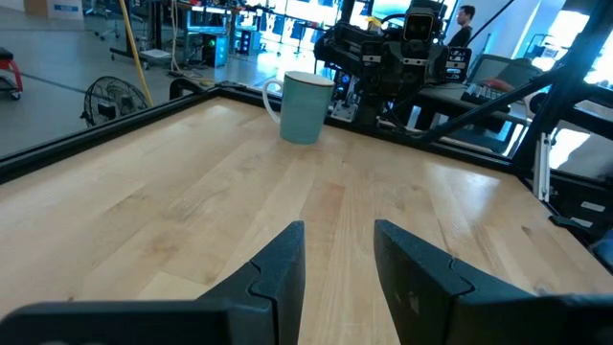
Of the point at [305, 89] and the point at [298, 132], the point at [305, 89] is higher.
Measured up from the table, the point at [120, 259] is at 0.000 meters.
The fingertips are 0.155 meters off the table.
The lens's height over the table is 0.220 meters.
